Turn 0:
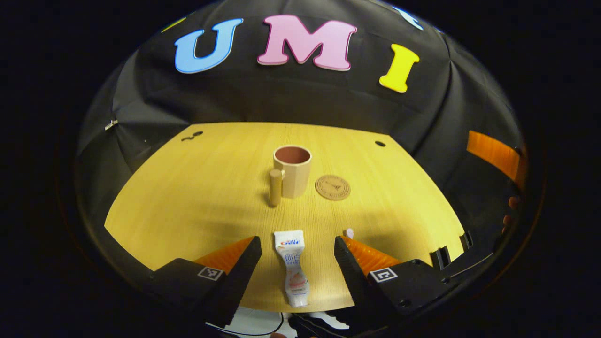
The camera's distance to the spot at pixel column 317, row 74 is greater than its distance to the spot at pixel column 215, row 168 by 8.2 centimeters.
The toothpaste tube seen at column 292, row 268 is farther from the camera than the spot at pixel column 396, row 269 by 13.0 centimeters.
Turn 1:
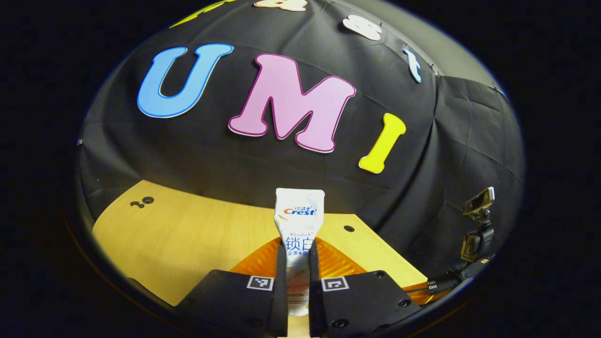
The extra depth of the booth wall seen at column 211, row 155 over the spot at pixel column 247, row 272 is 35.4 centimeters.
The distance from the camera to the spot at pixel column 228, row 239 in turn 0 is 23.1 centimeters.
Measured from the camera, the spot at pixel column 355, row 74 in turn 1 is 40.0 centimeters away.
